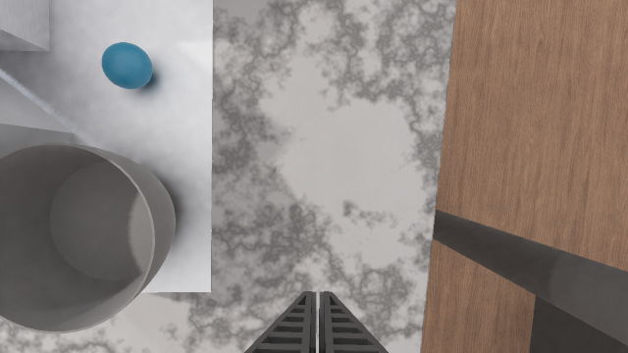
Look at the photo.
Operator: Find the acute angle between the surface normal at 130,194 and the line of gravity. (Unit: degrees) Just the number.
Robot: 0
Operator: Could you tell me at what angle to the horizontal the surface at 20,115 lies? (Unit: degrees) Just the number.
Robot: 90
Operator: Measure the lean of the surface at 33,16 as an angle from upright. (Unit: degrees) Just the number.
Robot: 0
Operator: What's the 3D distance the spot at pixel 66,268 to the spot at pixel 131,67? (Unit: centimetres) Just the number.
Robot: 18.3
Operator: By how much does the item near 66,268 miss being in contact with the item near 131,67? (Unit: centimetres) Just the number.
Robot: 5.5
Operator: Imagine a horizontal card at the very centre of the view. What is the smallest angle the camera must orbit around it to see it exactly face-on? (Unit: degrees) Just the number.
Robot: 4
